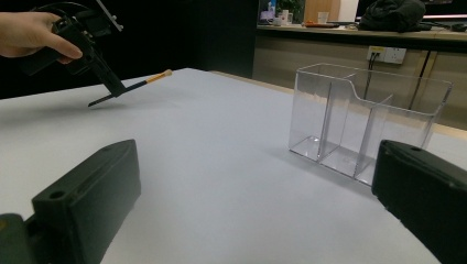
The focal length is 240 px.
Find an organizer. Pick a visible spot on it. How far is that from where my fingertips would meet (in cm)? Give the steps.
Where the fingertips would meet: at (252, 145), depth ≈ 11.2 cm
Organizer: at (360, 107), depth ≈ 21.8 cm
Forward = object depth − fingertip depth = 21.8 − 11.2 = 10.6 cm
Right of the fingertips ≈ 10.8 cm
Down from the fingertips ≈ -2.9 cm
Straight-line distance = √(forward² + right² + down²) = √(10.6² + 10.8² + (-2.9)²) = 15.4 cm
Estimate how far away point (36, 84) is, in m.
0.872
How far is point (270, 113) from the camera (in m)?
0.412
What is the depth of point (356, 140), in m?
0.231
